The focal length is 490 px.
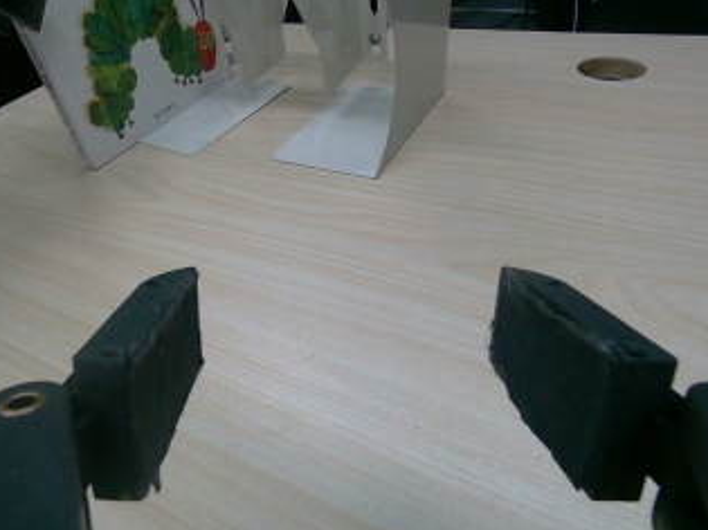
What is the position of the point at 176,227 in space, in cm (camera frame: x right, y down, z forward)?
(-11.1, -2.3, 29.6)

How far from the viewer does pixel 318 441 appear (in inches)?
7.41

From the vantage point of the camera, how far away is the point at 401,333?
0.225 meters

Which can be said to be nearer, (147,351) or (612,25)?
(147,351)

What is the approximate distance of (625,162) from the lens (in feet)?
1.034

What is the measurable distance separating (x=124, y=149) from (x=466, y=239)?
0.278 meters

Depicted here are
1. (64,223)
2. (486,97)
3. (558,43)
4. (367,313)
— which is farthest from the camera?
(558,43)

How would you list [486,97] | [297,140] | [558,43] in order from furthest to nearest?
[558,43] > [486,97] > [297,140]

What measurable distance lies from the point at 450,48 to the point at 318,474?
429mm

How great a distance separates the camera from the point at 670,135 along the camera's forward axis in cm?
33.4

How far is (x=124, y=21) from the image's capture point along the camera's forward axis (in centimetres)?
34.3

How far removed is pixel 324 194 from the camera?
31.3cm

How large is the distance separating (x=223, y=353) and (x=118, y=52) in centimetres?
26.1

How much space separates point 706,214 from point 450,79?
0.738ft

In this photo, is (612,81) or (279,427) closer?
(279,427)

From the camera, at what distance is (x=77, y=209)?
32.1 cm

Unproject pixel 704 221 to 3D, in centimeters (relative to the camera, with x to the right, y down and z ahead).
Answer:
(18.0, -2.3, 27.0)

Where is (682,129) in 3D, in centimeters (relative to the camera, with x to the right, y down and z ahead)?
(21.2, -8.9, 33.9)

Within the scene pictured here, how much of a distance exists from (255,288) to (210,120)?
213 mm

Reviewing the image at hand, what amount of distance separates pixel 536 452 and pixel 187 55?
15.43 inches

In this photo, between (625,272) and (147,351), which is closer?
(147,351)

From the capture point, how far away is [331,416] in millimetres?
196

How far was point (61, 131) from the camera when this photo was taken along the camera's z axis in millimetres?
416
